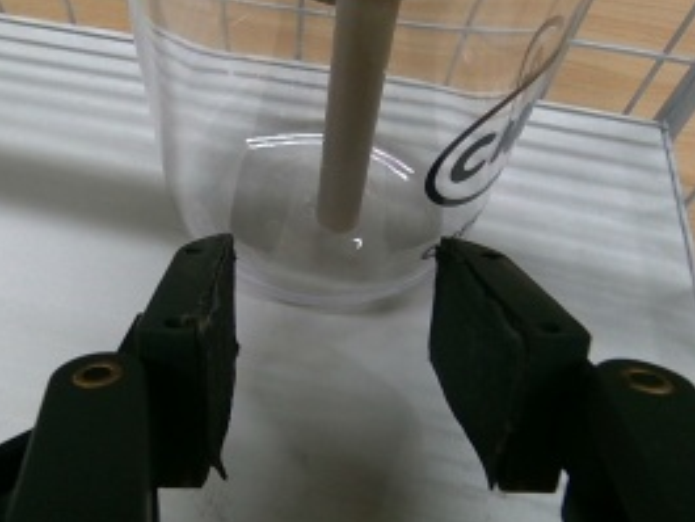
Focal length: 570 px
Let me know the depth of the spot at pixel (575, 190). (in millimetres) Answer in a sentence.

Relative to the camera, the spot at pixel (575, 190) sits at a depth of 158 millimetres.

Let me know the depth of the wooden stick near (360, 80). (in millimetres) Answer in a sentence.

Relative to the camera, the wooden stick near (360, 80) sits at a depth of 69 millimetres.

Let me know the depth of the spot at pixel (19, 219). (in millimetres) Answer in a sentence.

Relative to the camera, the spot at pixel (19, 219) sits at a depth of 131 millimetres.

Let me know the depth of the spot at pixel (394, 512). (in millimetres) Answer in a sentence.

Relative to the camera, the spot at pixel (394, 512) sits at a depth of 105 millimetres.

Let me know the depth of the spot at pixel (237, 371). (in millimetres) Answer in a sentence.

Relative to the camera, the spot at pixel (237, 371) sits at a depth of 117 millimetres.

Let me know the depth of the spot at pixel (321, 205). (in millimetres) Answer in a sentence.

Relative to the camera, the spot at pixel (321, 205) sits at a depth of 88 millimetres.

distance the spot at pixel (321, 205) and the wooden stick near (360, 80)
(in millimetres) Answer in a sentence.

The Euclidean distance from the spot at pixel (321, 205) to the wooden stick near (360, 80) measures 24 millimetres.

